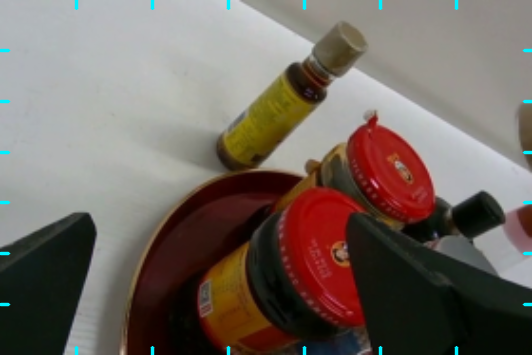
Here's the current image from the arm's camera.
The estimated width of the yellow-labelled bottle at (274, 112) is 37 millimeters.
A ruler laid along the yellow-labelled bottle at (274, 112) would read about 152 millimeters.
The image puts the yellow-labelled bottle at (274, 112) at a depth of 331 millimeters.
